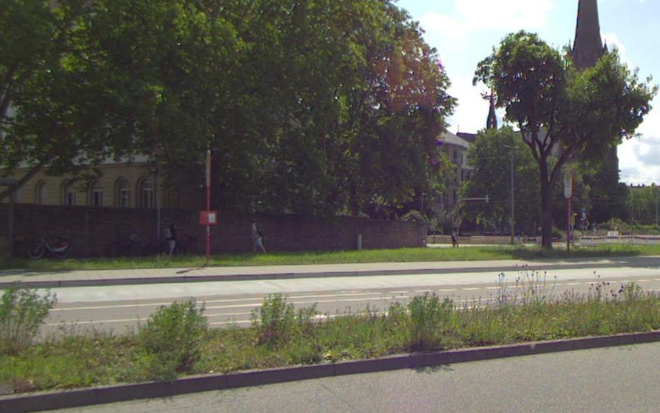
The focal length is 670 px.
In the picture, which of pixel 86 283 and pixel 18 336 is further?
pixel 86 283

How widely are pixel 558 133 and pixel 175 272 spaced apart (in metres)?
21.6

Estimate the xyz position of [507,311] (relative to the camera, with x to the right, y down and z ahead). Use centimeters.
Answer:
(232, 132, 854)

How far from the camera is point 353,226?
48920 millimetres

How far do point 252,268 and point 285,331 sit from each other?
1239 centimetres

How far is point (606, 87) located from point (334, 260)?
17.4 m

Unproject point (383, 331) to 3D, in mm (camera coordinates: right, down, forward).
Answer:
(618, 1352, 7542)

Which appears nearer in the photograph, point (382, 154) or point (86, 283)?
point (86, 283)

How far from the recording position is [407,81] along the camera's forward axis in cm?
4661

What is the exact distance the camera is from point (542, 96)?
32544mm

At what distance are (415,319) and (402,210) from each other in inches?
2265

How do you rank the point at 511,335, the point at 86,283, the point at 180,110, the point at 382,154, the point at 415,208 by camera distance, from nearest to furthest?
the point at 511,335 → the point at 86,283 → the point at 180,110 → the point at 382,154 → the point at 415,208

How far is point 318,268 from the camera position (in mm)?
20609

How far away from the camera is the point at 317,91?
35321 mm

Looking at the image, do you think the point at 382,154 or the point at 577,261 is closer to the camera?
the point at 577,261

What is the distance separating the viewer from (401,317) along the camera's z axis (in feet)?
23.7

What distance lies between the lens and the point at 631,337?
7.81m

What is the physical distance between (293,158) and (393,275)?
20642 mm

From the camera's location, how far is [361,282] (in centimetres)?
1771

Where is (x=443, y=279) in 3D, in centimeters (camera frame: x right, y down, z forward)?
(319, 195, 1849)

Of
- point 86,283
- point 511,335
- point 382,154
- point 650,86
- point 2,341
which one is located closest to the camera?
point 2,341

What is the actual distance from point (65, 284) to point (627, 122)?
25330 millimetres

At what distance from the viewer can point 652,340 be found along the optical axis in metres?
7.61
